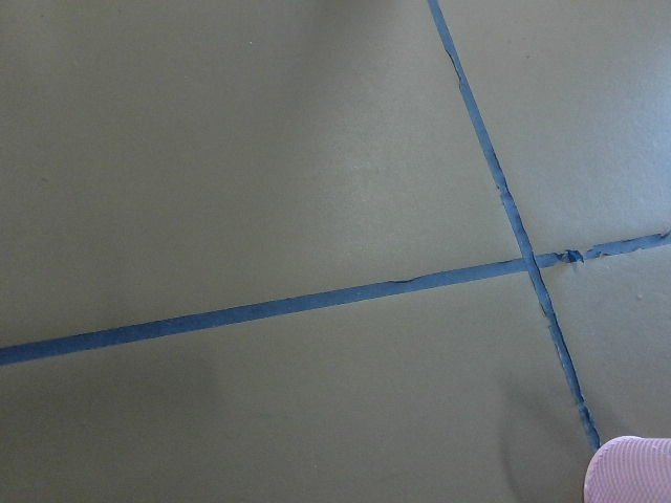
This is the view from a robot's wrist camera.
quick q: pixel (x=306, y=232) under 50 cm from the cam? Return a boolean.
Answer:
true
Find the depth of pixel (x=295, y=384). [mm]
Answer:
Its depth is about 304 mm.
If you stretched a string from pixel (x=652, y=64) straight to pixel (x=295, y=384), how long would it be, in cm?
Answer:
It comes to 45.2 cm.
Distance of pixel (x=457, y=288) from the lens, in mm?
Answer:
It's 347 mm away.
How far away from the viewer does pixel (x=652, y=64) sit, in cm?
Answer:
It's roughly 46.6 cm from the lens.
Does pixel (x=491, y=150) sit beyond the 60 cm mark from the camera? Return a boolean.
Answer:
false
